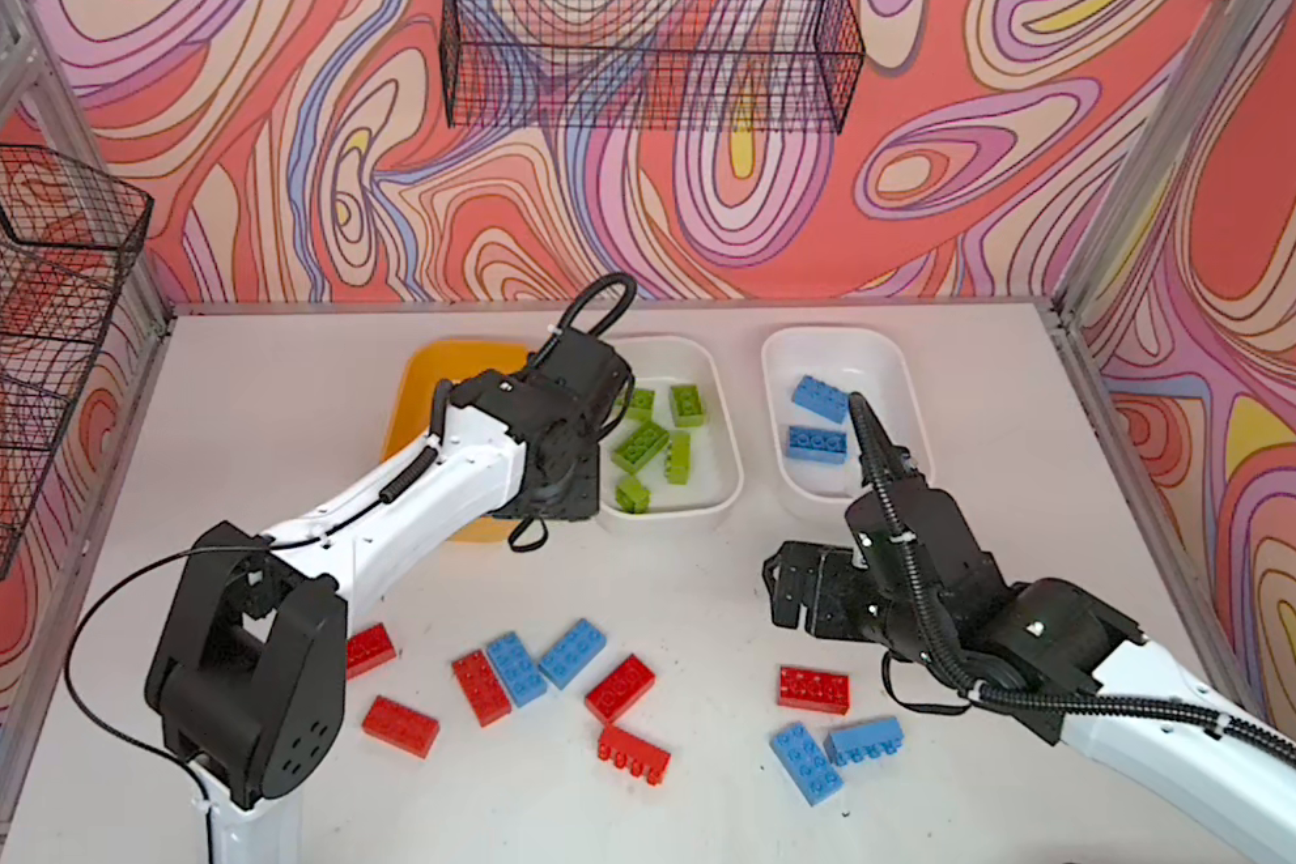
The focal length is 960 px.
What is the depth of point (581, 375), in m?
0.723
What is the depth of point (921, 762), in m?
0.869
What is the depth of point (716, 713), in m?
0.896
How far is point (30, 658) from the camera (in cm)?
98.7
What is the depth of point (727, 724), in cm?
89.1
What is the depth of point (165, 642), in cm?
51.4
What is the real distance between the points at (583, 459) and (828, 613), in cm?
24.5
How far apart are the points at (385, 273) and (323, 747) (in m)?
0.804
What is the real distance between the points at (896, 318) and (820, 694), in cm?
58.5
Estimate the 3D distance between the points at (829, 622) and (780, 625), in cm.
3.9
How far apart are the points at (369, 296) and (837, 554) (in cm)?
77.5
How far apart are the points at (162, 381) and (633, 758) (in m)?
0.725
